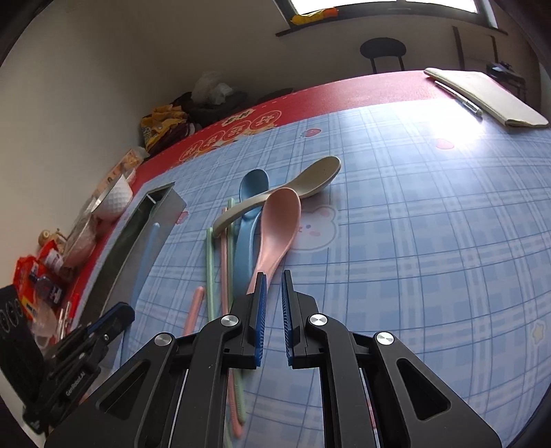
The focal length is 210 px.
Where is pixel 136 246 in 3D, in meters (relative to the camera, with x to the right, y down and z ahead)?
(-0.168, 0.022, 0.227)

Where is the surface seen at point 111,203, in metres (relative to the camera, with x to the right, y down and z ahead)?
(-0.416, -0.066, 0.434)

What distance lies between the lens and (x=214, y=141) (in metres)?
0.449

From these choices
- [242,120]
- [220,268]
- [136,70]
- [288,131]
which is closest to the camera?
[220,268]

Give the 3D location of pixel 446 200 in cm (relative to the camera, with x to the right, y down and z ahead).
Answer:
(14.4, -2.4, 13.0)

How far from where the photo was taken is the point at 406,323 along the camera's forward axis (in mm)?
99

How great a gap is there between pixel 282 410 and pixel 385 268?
115 millimetres

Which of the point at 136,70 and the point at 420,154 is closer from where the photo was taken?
the point at 420,154

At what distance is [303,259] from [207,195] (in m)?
0.189

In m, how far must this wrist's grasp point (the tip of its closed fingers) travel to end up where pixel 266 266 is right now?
0.030

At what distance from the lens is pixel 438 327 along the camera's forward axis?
8.7 centimetres

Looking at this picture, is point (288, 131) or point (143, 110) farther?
point (143, 110)

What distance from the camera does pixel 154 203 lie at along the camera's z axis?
1.097 ft

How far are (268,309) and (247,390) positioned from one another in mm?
63

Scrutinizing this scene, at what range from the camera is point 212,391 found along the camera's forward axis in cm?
4.3

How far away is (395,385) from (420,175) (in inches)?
7.12

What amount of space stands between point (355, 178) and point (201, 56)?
1316 mm

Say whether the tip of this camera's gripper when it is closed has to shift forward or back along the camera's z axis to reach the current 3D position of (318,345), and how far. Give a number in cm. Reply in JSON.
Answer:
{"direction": "back", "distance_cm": 6.3}

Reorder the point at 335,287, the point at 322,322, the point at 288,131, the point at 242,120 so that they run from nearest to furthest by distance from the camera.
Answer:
the point at 322,322
the point at 335,287
the point at 288,131
the point at 242,120

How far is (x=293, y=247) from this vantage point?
6.84 inches

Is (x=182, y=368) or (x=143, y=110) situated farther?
(x=143, y=110)

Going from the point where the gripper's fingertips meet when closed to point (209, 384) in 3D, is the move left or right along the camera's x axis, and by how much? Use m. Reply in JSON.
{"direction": "left", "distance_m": 0.018}

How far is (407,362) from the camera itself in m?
0.048

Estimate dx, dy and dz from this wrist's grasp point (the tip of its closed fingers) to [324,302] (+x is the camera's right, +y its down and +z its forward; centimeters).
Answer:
(3.4, 1.3, 0.4)

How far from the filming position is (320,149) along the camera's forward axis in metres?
0.244

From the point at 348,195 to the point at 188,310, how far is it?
0.594ft

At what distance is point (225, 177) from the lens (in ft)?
0.993
